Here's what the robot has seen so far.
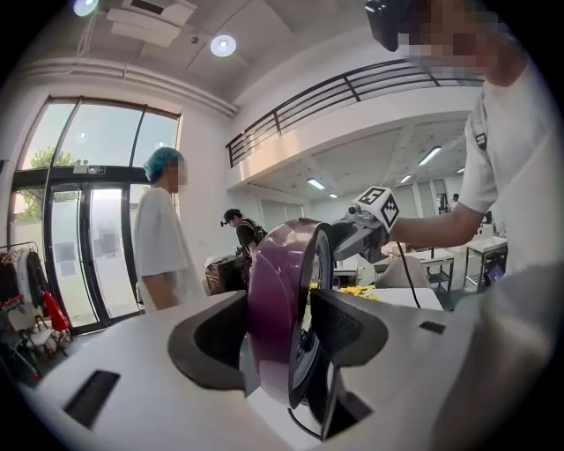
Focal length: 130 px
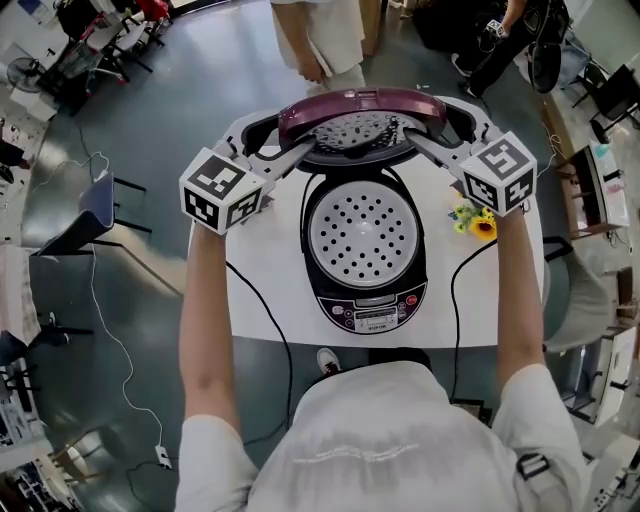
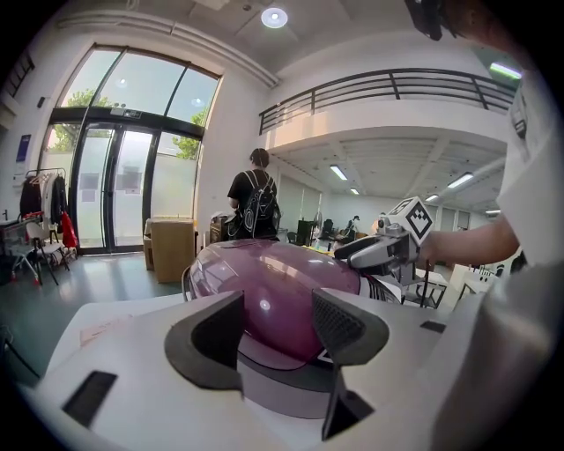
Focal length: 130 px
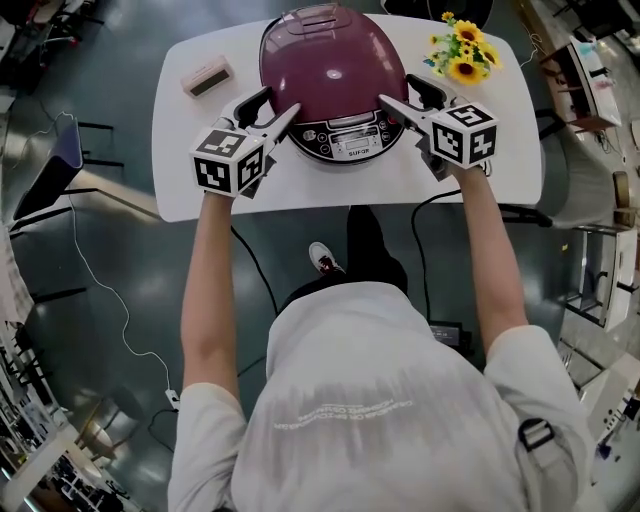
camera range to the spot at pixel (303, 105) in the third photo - 7.2 feet
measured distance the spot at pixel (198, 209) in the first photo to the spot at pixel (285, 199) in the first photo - 12.0 feet
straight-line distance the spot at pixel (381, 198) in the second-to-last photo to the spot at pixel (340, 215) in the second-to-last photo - 6.7 feet
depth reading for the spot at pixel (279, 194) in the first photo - 17.3 feet
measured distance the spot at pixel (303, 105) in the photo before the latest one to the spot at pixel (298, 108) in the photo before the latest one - 0.5 feet
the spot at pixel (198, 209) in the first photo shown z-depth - 8.4 feet
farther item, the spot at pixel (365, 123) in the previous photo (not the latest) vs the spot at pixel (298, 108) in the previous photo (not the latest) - the spot at pixel (298, 108) in the previous photo (not the latest)
